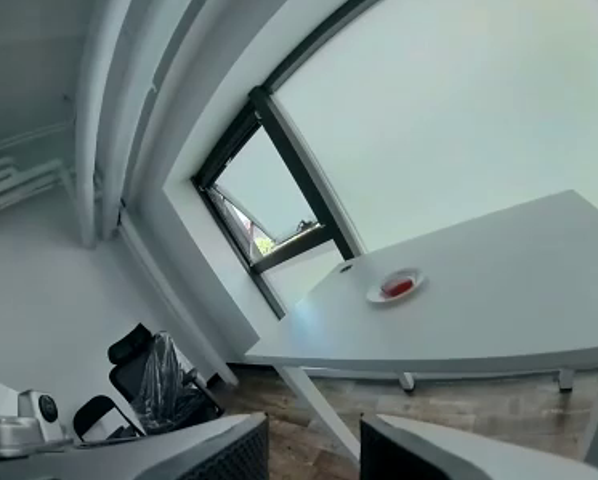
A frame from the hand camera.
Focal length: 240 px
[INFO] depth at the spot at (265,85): 1.25 m.
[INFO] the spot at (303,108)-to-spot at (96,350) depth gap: 0.46 m.
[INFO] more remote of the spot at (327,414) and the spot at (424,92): The spot at (424,92).
